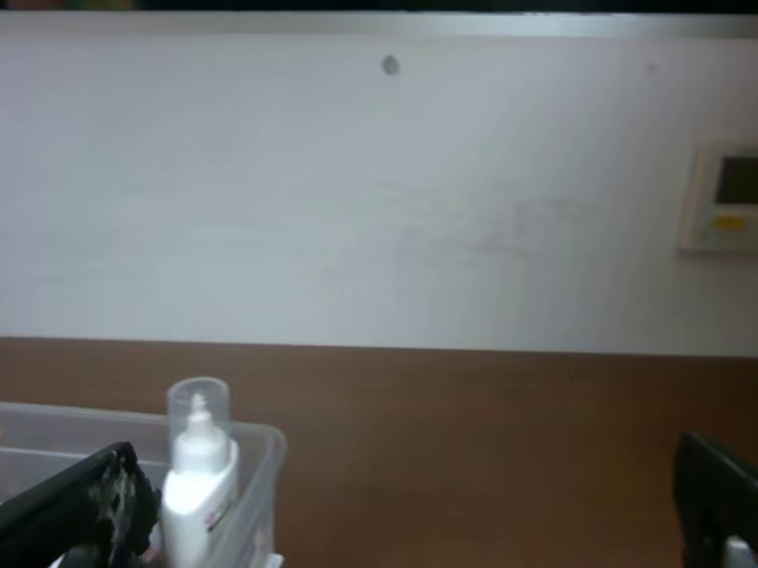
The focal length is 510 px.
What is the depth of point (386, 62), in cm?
55.4
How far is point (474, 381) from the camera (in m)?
0.578
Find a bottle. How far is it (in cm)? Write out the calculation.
Location: (199, 486)
Edge pixels: (169, 472), (236, 475)
Size in pixels = sqrt((236 - 169)^2 + (475 - 472)^2) = 67 px
Real size ≈ 3.4 cm
Distance from the camera = focal length * real size / size in pixels = 510 * 3.4 / 67 = 25.9 cm
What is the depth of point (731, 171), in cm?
56.8
